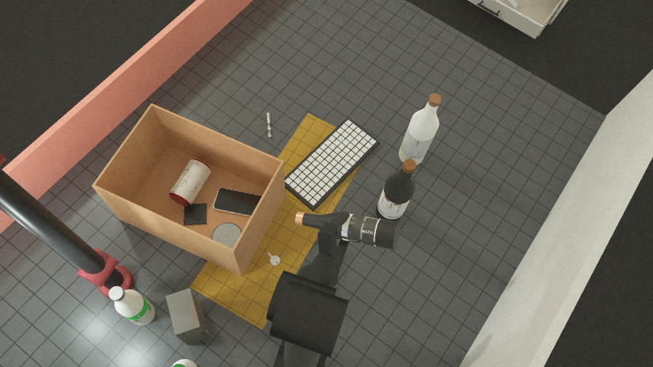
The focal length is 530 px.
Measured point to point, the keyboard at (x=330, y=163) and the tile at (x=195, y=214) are 0.41 m apart.
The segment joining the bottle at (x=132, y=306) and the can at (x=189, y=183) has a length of 0.37 m.
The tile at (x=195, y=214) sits 1.47 m from the camera.
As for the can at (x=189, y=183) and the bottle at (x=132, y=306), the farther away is the can.
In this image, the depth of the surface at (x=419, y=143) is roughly 1.46 m.
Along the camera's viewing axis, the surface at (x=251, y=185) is 1.53 m out.
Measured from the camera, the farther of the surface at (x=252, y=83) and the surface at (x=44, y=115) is the surface at (x=44, y=115).
